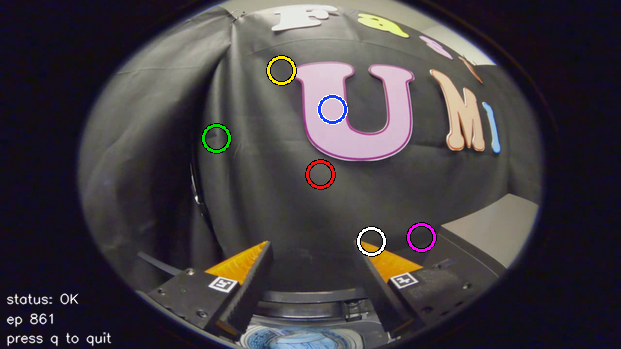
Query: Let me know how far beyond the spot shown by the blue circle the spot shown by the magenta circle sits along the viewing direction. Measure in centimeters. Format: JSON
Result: {"result_cm": 7.6}
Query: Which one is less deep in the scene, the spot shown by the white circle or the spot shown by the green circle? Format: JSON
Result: {"result": "spot shown by the green circle"}
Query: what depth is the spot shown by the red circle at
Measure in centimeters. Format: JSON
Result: {"result_cm": 32.4}
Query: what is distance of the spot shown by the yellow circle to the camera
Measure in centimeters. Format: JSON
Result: {"result_cm": 26.6}
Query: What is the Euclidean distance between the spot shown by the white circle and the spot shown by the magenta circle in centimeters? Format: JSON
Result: {"result_cm": 17.0}
